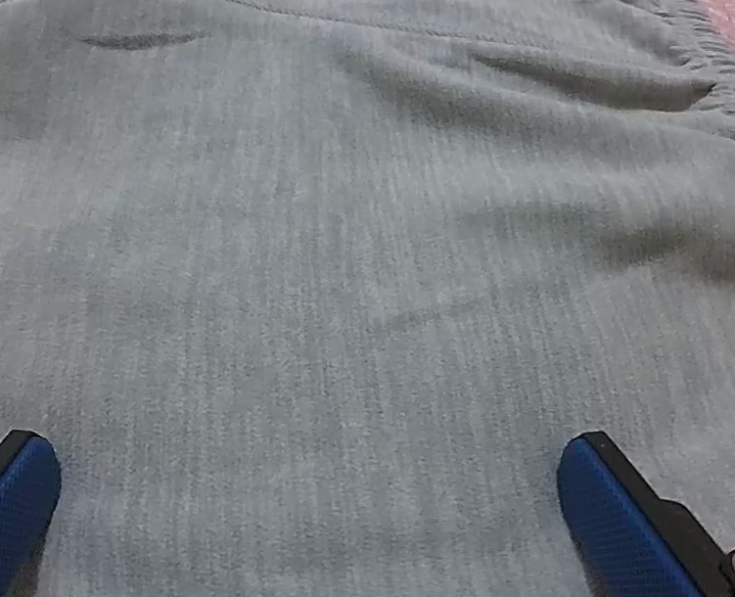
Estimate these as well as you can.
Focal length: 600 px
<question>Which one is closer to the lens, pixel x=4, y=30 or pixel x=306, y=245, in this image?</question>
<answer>pixel x=306, y=245</answer>
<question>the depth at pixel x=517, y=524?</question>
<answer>0.103 m</answer>
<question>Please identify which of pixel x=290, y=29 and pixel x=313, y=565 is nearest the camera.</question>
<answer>pixel x=313, y=565</answer>
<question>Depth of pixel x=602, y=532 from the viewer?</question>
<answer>0.091 m</answer>
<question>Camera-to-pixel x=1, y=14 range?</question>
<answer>0.153 m</answer>
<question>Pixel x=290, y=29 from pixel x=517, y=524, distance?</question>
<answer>0.146 m</answer>
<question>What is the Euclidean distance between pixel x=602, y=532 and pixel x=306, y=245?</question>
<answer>0.083 m</answer>
